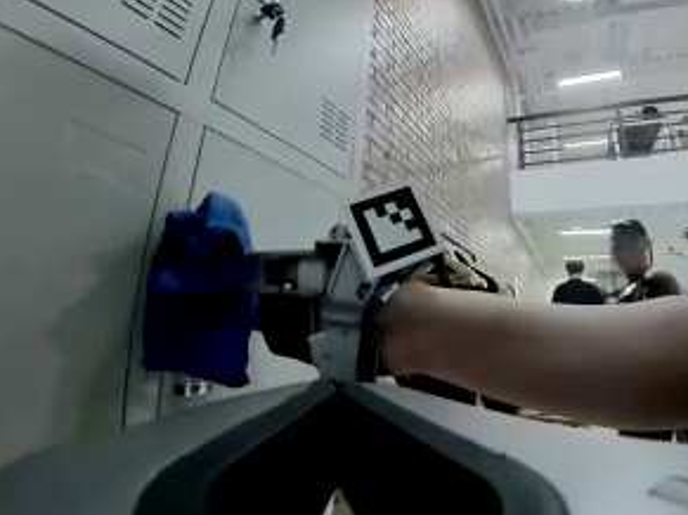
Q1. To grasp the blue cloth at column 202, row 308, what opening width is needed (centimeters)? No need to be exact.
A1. 8 cm.

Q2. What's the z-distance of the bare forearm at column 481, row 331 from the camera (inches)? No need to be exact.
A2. 10 in.

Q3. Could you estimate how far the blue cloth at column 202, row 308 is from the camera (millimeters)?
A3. 270 mm.

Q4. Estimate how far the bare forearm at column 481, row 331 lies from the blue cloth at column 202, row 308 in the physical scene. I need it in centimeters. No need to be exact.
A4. 22 cm.

